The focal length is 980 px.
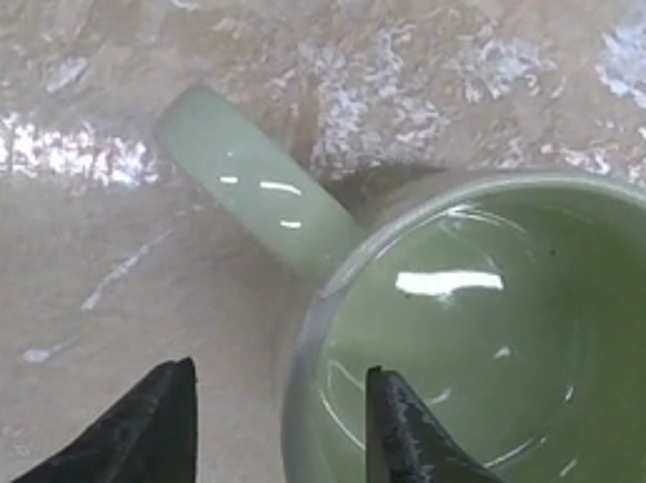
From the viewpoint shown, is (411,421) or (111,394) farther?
(111,394)

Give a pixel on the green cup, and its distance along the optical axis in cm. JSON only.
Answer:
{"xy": [542, 369], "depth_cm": 24.4}

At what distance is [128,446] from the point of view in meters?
0.11

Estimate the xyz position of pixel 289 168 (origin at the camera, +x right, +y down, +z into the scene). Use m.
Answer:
(-0.006, -0.012, 0.167)

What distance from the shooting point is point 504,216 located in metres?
0.23

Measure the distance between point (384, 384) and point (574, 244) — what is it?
10.3cm

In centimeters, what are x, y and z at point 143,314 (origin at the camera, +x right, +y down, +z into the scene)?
(-4.4, 1.8, 24.4)

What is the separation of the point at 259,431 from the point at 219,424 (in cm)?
1.0

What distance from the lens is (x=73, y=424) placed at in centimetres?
24.4

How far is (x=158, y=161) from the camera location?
241 mm

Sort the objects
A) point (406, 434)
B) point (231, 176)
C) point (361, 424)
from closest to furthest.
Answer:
point (406, 434)
point (231, 176)
point (361, 424)

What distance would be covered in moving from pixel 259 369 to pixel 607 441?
85mm

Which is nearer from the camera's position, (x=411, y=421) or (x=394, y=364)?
(x=411, y=421)

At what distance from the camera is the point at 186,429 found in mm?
131

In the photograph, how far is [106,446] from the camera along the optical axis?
0.354 ft

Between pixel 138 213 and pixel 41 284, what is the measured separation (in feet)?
0.10

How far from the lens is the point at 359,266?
15.8 cm

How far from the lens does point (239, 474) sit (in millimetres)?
248
